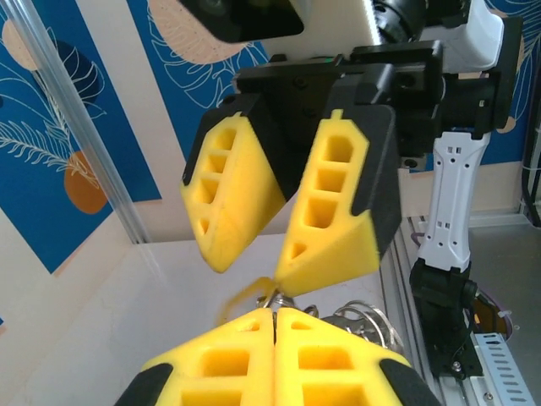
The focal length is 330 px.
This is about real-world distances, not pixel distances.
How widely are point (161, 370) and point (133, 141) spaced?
34.49 inches

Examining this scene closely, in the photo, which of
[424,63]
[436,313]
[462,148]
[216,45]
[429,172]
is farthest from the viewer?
[429,172]

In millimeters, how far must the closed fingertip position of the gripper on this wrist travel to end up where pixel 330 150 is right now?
61

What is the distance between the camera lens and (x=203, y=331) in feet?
2.195

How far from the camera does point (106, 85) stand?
2.554 feet

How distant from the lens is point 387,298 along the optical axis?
2.116 ft

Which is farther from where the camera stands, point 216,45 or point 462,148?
point 216,45

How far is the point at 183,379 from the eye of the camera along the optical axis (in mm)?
61

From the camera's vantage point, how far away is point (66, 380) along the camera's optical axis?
63.8cm

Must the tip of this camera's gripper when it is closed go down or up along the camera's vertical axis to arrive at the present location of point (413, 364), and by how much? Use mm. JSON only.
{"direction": "down", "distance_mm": 223}

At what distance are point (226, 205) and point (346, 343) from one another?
76mm

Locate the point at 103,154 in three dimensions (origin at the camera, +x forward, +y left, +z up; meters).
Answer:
(0.875, 0.444, 0.127)

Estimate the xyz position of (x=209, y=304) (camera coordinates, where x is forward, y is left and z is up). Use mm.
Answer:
(729, 136, -225)

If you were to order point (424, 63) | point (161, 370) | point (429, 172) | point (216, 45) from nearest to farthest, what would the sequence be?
point (161, 370) < point (424, 63) < point (216, 45) < point (429, 172)

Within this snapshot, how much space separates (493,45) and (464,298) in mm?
337

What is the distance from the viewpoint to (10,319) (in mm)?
638

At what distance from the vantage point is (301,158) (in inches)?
6.94

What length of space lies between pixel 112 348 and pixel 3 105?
1.766 ft

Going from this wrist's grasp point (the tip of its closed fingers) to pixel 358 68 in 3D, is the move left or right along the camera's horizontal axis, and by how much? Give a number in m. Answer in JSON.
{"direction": "right", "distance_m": 0.031}

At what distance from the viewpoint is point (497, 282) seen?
0.617 meters

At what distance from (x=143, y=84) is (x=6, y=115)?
0.277m

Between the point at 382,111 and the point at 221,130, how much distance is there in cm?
6.7

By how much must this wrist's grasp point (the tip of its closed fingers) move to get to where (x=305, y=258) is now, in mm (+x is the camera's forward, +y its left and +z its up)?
(12, -9, 17)

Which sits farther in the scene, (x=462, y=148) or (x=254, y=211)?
(x=462, y=148)

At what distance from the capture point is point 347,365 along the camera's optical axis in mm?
69

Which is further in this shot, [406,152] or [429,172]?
[429,172]

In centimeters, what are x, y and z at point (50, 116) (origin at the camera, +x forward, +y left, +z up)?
(76.4, 51.3, 20.0)
